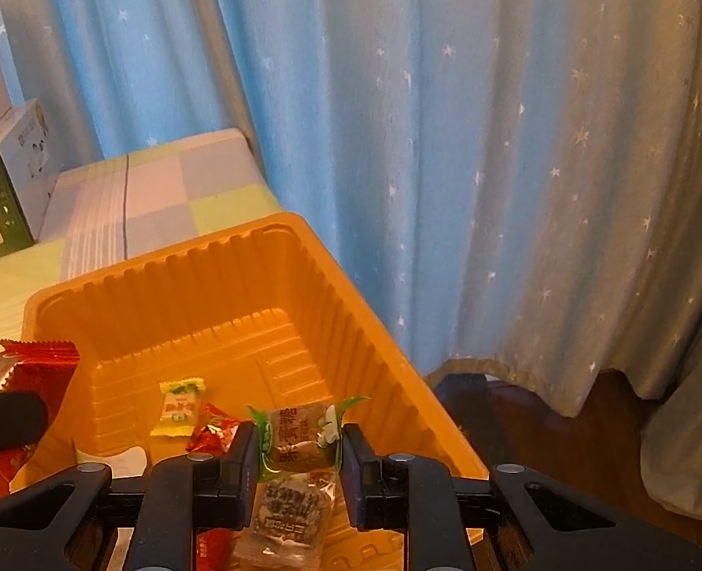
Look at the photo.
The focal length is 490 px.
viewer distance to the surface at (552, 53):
28.9 inches
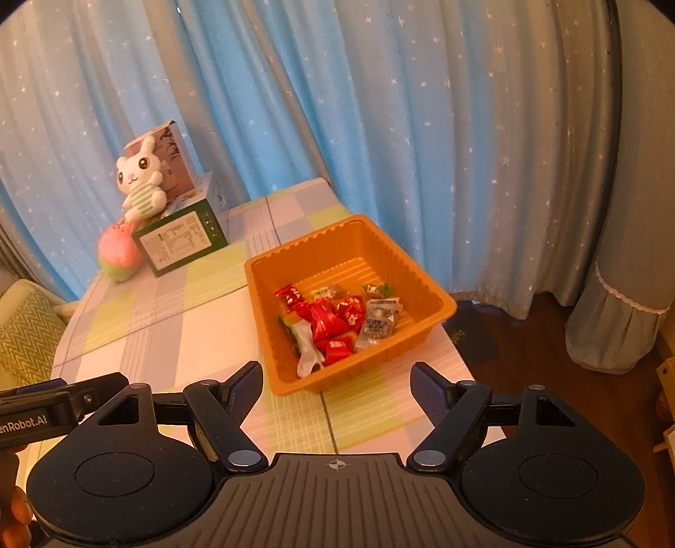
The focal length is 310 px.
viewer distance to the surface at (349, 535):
1.5 inches
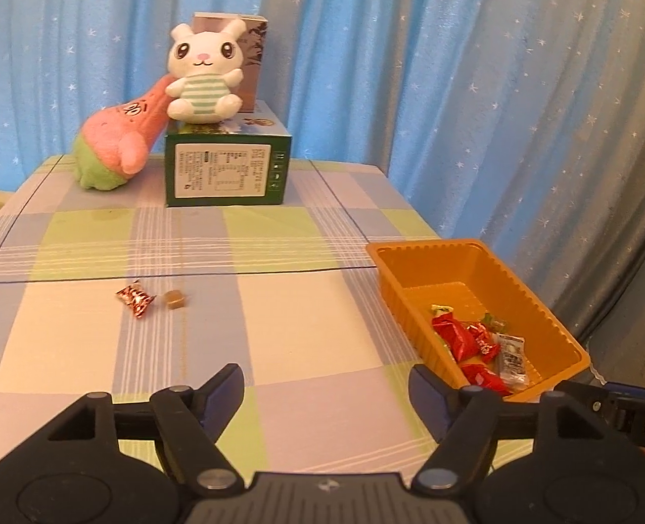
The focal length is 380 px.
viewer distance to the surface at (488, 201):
41.2 inches
